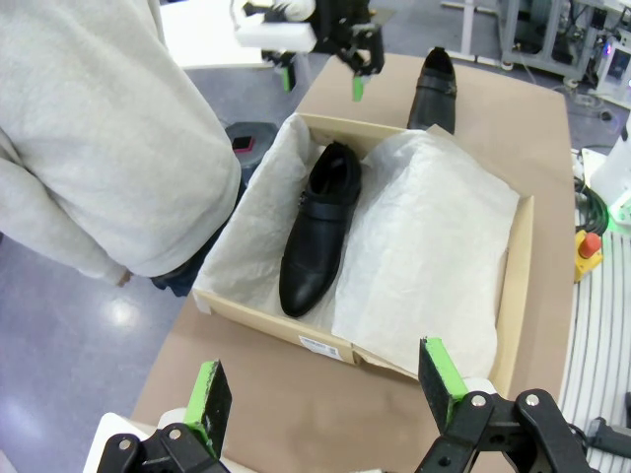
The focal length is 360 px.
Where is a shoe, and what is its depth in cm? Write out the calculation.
Pixel: (310, 265)
Opposite edges: (294, 223), (344, 237)
Span in pixels = √((344 - 294)² + (237 - 223)²) = 52 px
Actual span ≈ 7.6 cm
Depth = focal length × actual span / span in pixels = 360 × 7.6 / 52 = 52.6 cm
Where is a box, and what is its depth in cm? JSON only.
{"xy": [362, 137], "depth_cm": 55.7}
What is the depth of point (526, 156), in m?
0.601
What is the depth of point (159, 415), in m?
0.472
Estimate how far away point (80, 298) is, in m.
1.763
